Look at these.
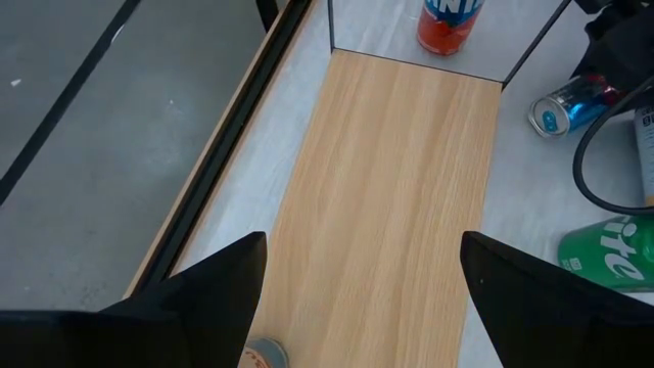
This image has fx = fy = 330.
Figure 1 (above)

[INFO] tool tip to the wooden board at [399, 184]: 23.8 centimeters
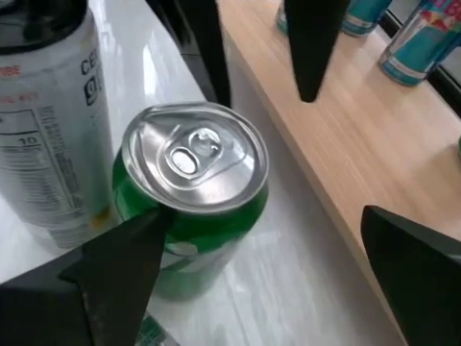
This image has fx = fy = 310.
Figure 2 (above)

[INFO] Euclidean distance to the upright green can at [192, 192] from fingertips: 2.8 centimeters
